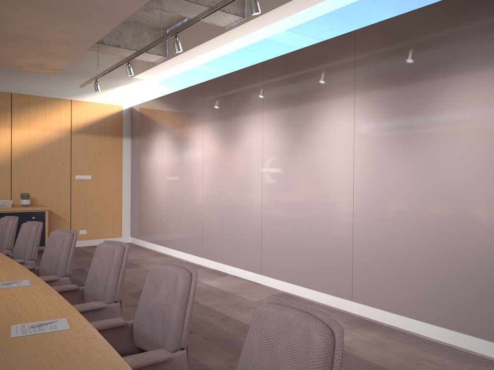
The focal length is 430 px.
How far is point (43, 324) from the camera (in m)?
1.945
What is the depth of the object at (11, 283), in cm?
270.9
